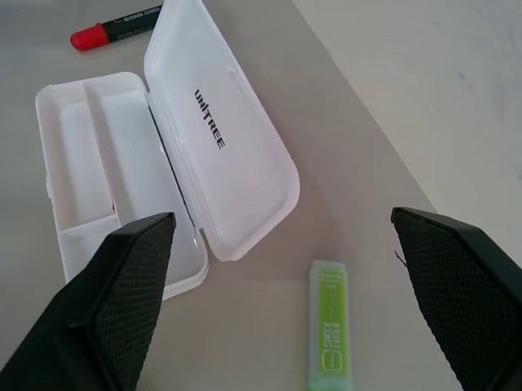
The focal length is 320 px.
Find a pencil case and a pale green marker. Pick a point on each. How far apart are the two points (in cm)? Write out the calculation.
Pencil case: pixel (219, 154), depth ≈ 20.5 cm
Pale green marker: pixel (329, 336), depth ≈ 19.5 cm
Offset across the image ≈ 13.1 cm
Depth offset = 20.5 - 19.5 = 1.0 cm
Straight-line distance = sqrt(offset across the image^2 + depth offset^2) = sqrt(13.1^2 + 1.0^2) = 13.1 cm
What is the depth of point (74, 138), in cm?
26.1
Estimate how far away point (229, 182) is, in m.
0.198
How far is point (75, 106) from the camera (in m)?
0.276
